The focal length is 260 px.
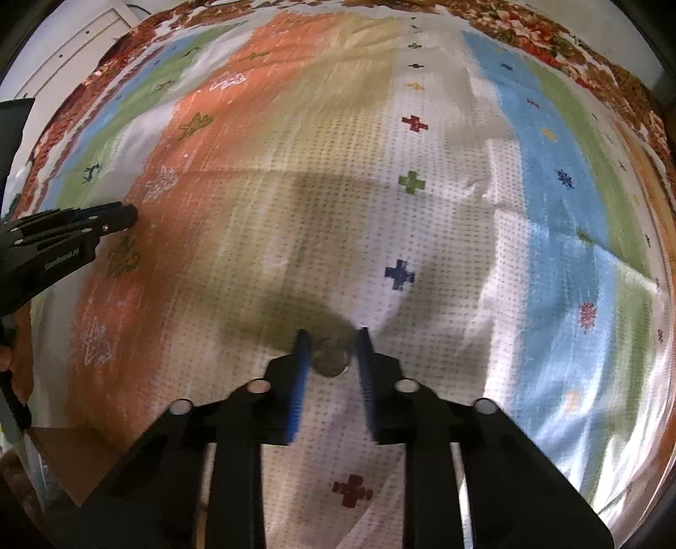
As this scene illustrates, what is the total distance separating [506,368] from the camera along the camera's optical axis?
0.110 metres

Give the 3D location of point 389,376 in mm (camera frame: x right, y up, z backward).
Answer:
(19, -36, -87)

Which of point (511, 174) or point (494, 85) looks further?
point (494, 85)

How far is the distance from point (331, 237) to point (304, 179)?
43 mm

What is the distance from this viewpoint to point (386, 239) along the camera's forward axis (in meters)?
0.134

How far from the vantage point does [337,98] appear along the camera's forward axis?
0.174 m

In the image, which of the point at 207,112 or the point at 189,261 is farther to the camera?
the point at 207,112

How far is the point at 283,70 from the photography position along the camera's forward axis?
20.0 cm

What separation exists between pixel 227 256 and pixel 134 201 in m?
0.119

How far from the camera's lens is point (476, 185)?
0.141m

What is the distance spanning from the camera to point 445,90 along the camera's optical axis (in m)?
0.174

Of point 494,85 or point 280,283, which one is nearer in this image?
point 280,283

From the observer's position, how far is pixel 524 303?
0.393 feet

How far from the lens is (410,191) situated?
0.142 m

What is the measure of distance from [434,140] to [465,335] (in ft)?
0.426

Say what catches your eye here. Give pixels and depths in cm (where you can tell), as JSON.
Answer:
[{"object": "silver ring", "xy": [331, 358]}, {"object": "cloth", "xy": [421, 235], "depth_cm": 13.4}, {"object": "white cabinet", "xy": [80, 45]}]

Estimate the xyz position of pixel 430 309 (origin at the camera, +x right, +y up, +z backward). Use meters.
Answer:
(0.046, -0.016, -0.122)

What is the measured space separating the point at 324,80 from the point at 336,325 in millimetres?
211
